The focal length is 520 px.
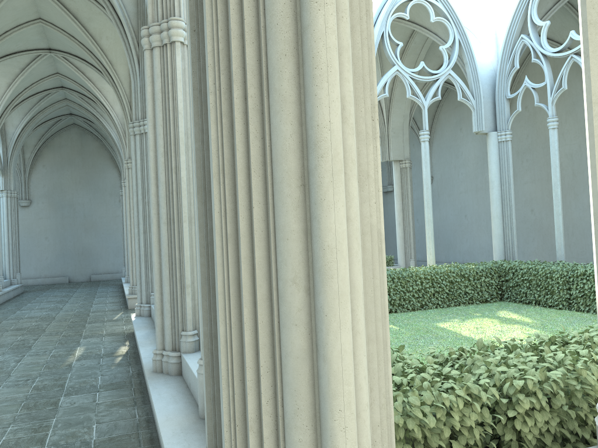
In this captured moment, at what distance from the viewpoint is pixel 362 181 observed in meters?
2.01

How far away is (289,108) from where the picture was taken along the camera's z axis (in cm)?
181

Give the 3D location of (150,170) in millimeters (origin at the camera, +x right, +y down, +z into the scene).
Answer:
(-1595, -574, 5559)

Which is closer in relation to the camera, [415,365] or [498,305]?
[415,365]

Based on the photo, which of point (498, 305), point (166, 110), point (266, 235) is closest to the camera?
point (266, 235)

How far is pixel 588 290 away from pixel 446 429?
7.99 meters

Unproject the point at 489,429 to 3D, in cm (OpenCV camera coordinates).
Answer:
(101, 109, 275)

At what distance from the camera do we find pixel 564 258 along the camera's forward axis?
11209 mm

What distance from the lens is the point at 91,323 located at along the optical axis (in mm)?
11586

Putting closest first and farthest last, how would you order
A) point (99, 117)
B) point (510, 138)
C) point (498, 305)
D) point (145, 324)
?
point (145, 324), point (498, 305), point (510, 138), point (99, 117)

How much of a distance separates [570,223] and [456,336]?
10.2 meters

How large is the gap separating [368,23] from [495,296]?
1039 centimetres

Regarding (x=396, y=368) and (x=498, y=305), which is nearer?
(x=396, y=368)

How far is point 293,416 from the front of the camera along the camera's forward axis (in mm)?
1795

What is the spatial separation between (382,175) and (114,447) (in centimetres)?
2320

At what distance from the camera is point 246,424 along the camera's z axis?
188 cm

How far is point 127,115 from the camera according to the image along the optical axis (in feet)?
46.5

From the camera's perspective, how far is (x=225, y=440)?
1896 millimetres

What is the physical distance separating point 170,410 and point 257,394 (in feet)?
8.77

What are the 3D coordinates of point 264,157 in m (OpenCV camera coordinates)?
(-0.13, -0.24, 1.88)

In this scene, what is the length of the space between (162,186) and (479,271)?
7.95m

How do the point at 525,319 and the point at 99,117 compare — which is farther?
the point at 99,117

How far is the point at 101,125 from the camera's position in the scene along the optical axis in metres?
21.6
